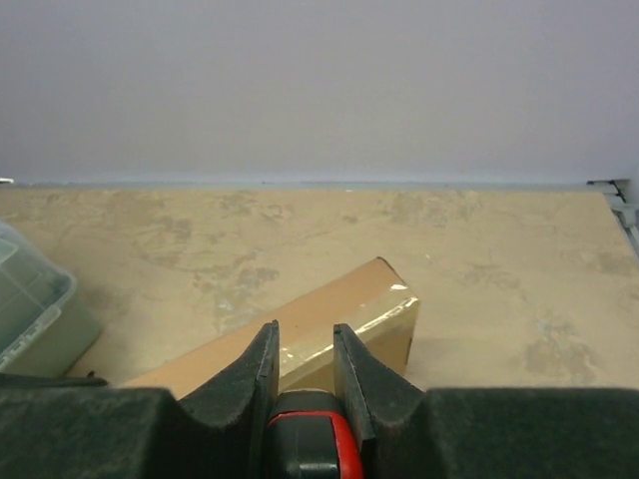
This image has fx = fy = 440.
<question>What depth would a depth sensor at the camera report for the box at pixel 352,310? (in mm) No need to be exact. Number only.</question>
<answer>366</answer>
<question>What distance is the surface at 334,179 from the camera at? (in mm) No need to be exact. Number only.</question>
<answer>776</answer>
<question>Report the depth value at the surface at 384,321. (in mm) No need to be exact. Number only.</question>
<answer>364</answer>
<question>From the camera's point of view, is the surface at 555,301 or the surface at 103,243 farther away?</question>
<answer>surface at 103,243</answer>
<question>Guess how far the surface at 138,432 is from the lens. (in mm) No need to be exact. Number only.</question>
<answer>32</answer>
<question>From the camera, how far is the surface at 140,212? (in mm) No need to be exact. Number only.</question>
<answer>741</answer>
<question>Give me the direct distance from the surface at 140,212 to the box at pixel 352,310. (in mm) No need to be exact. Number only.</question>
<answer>515</answer>
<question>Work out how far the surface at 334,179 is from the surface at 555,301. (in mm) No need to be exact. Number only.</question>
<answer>399</answer>
